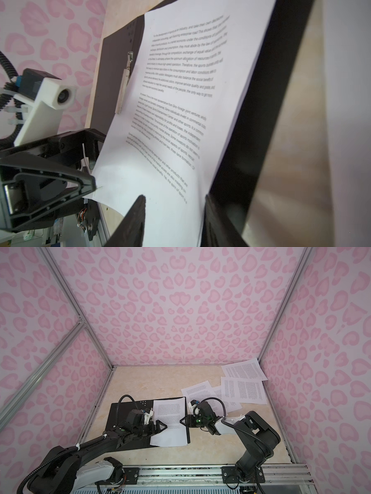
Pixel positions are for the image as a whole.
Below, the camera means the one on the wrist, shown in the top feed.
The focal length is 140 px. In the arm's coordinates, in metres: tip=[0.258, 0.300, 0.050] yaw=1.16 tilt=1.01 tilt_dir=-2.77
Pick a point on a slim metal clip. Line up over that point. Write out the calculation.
Slim metal clip: at (125, 84)
Spot straight below the gripper: (203, 192)
Gap right in the image ≈ -0.131 m
Gap up in the image ≈ 0.130 m
Image right, in the arm's axes = (cos(yaw), sin(yaw)) = (cos(1.16), sin(1.16)) = (0.399, 0.917)
Image up, in the arm's axes = (-sin(yaw), cos(yaw)) = (-0.917, 0.399)
Move = gap right × image right + gap up × image up = -0.131 × (0.399, 0.917) + 0.130 × (-0.917, 0.399) = (-0.171, -0.068) m
Goal = tip + move = (0.258, 0.300) + (-0.171, -0.068) = (0.087, 0.232) m
Length of the move = √((-0.171)² + (-0.068)²) = 0.184 m
Lined up before the move (within 0.02 m)? 0.184 ≥ 0.02, so no
